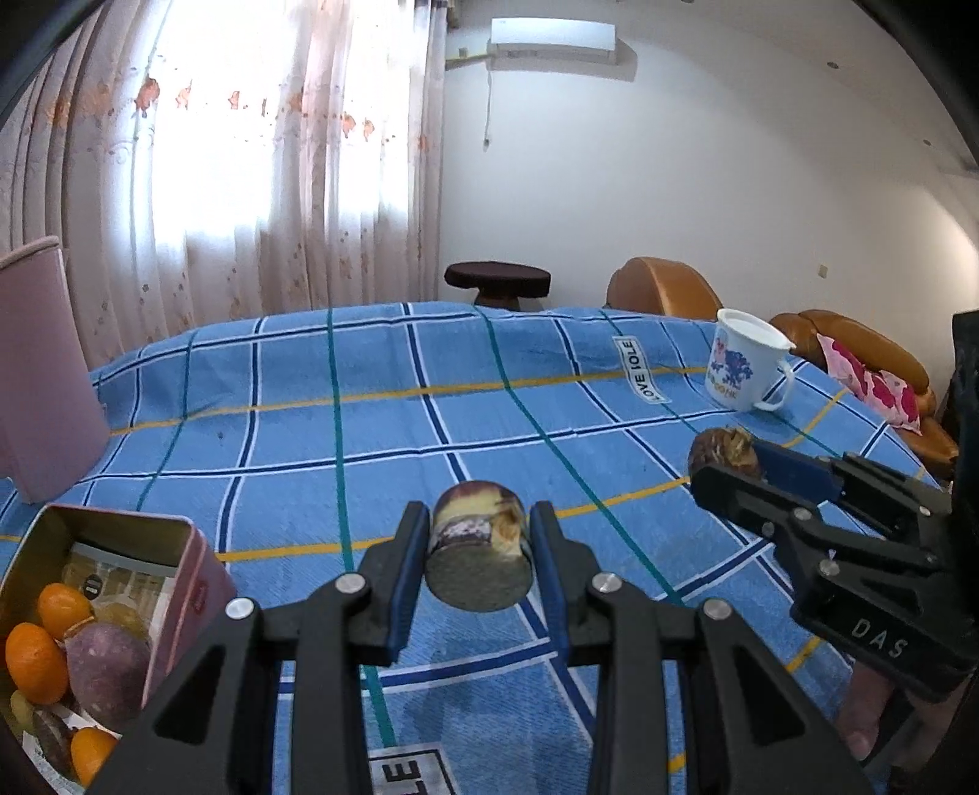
The width of the metal tin is 2.9 centimetres.
